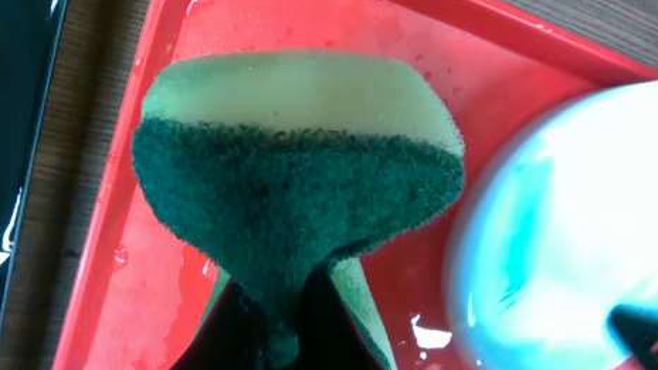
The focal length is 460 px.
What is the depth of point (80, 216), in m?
0.187
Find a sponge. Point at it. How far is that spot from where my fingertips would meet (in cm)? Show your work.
Where the fingertips would meet: pixel (278, 280), depth ≈ 9.5 cm
Sponge: pixel (299, 146), depth ≈ 6.9 cm
Ahead = object depth - fingertip depth = 6.9 - 9.5 = -2.6 cm
Right of the fingertips ≈ 0.3 cm
Down from the fingertips ≈ -2.9 cm
Straight-line distance = √(ahead² + right² + down²) = √((-2.6)² + 0.3² + (-2.9)²) = 3.9 cm
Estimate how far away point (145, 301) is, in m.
0.204
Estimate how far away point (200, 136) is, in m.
0.068
